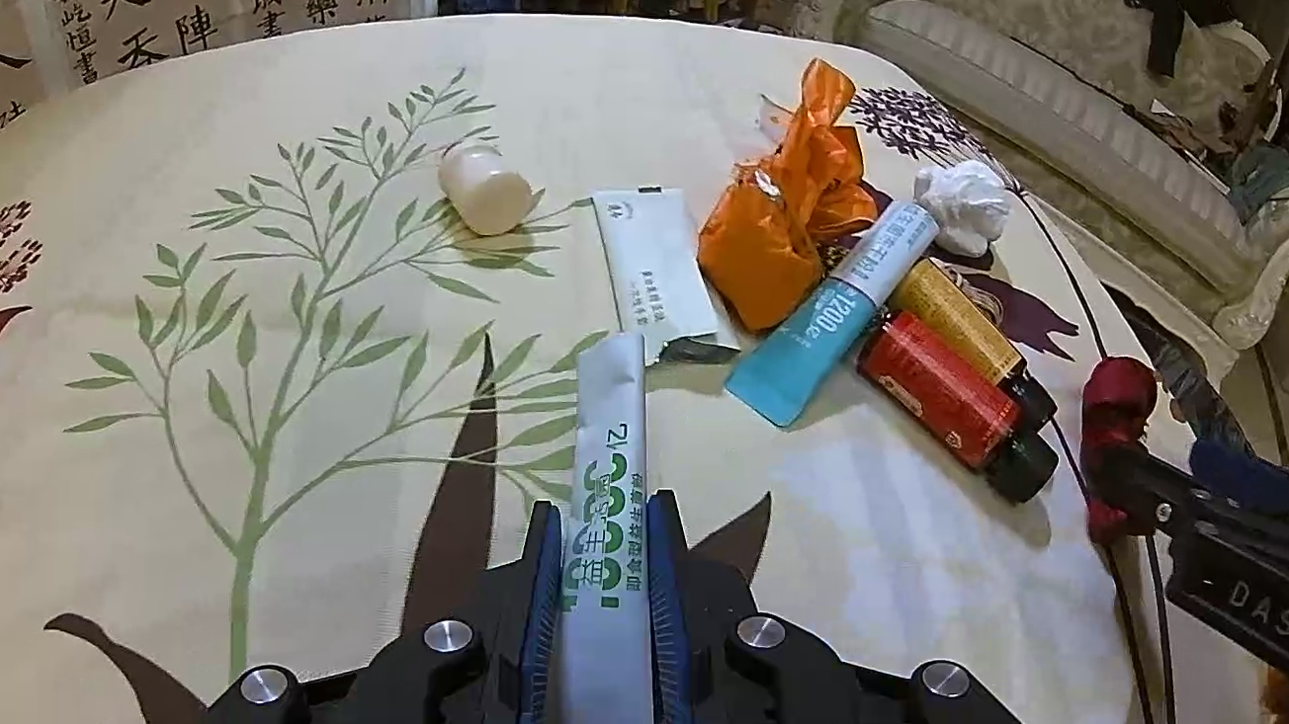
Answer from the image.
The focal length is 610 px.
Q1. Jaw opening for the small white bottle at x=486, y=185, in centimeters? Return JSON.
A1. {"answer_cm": 2.3}

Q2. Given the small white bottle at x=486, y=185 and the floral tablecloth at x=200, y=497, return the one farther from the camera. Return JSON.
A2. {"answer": "small white bottle"}

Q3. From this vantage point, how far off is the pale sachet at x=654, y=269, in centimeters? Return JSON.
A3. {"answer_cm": 19.1}

